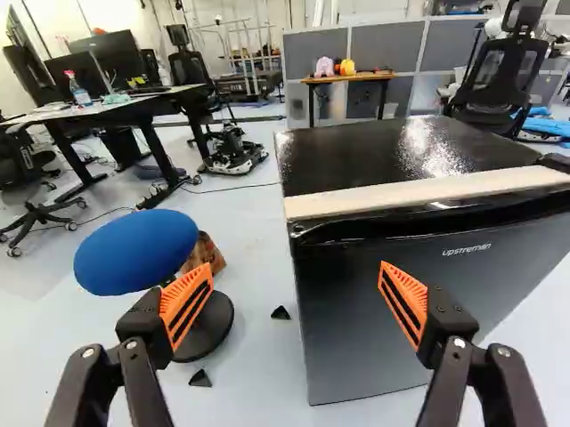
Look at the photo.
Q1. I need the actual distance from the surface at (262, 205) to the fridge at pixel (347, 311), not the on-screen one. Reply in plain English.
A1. A straight line from the surface at (262, 205) to the fridge at pixel (347, 311) would be 140.7 centimeters long.

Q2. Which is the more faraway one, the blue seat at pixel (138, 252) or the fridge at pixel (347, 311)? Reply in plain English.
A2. Of the blue seat at pixel (138, 252) and the fridge at pixel (347, 311), the more distant from the viewpoint is the blue seat.

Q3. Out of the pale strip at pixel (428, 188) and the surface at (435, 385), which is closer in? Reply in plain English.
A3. Of the surface at (435, 385) and the pale strip at pixel (428, 188), the one nearer the lens is the surface at (435, 385).

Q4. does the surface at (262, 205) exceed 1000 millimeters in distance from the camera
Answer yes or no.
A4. yes

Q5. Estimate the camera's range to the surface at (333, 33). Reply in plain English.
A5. Along the camera's viewing axis, the surface at (333, 33) is 237.3 centimeters out.

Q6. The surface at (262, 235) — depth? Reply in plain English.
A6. The surface at (262, 235) sits 139.8 centimeters from the camera.

